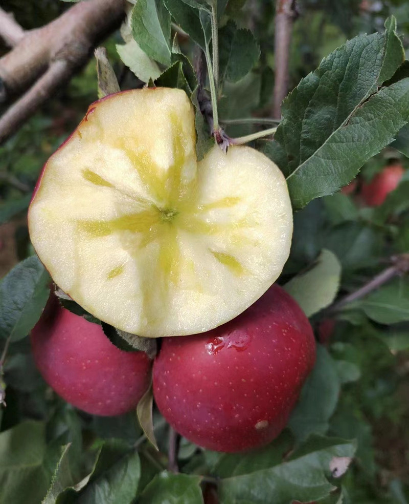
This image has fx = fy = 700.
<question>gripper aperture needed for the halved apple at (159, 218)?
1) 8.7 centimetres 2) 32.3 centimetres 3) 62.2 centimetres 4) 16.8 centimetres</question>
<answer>1)</answer>
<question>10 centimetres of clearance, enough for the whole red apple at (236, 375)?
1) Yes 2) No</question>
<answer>1)</answer>
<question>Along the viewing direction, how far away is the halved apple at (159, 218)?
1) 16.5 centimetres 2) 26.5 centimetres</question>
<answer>2)</answer>
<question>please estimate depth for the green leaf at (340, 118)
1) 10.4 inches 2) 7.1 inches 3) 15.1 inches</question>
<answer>1)</answer>
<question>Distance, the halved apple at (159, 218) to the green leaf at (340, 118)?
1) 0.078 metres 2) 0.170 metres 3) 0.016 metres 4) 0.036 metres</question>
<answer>1)</answer>
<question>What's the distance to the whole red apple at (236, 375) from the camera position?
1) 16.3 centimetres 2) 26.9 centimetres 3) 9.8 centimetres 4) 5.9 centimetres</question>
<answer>2)</answer>
